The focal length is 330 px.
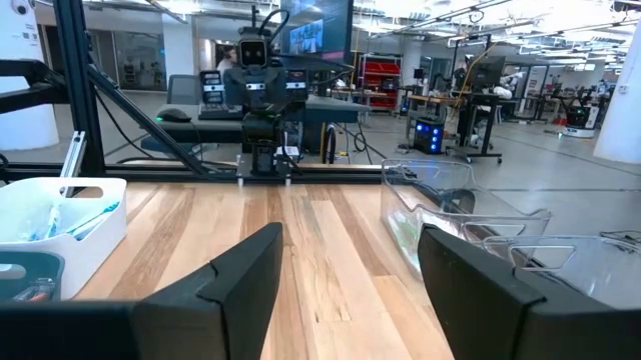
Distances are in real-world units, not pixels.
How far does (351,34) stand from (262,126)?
0.467 meters

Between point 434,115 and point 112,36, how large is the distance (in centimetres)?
474.2

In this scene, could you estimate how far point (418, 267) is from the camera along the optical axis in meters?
0.440

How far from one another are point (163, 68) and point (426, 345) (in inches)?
206.35

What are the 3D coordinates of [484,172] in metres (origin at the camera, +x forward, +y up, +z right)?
(4.176, 0.125, 2.119)

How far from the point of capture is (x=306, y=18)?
111.8cm

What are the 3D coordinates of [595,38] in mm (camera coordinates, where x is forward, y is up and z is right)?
(4934, 2206, 4220)

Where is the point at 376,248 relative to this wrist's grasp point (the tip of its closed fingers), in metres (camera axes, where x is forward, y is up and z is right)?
(0.391, -0.084, 0.076)

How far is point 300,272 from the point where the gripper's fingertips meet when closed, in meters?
0.333

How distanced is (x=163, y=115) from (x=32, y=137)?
3.703 meters

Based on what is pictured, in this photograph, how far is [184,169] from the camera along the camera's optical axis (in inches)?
29.92

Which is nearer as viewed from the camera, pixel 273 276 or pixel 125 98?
pixel 273 276

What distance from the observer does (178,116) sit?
1084 mm

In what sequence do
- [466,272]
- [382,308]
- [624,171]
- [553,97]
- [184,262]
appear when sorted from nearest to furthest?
1. [466,272]
2. [382,308]
3. [184,262]
4. [624,171]
5. [553,97]

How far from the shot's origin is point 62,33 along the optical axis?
593 mm

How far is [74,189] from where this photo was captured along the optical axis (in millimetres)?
508

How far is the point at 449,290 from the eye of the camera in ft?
0.276

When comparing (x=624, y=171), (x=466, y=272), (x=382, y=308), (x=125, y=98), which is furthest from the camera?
(x=624, y=171)

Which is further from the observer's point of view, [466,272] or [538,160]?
[538,160]

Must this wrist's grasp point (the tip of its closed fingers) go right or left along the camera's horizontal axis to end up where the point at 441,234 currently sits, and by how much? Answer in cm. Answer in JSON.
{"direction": "right", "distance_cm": 2.5}

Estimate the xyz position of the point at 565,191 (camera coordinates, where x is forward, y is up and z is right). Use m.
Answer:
(3.833, -0.111, 2.922)

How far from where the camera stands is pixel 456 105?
483.1cm

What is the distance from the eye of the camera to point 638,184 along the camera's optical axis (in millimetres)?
4145

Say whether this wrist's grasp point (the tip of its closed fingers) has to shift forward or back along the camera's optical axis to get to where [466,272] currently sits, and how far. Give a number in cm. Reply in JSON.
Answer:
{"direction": "back", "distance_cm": 3.3}

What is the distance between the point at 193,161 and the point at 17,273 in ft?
1.501

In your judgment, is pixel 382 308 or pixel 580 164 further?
pixel 580 164

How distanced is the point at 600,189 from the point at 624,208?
638 millimetres
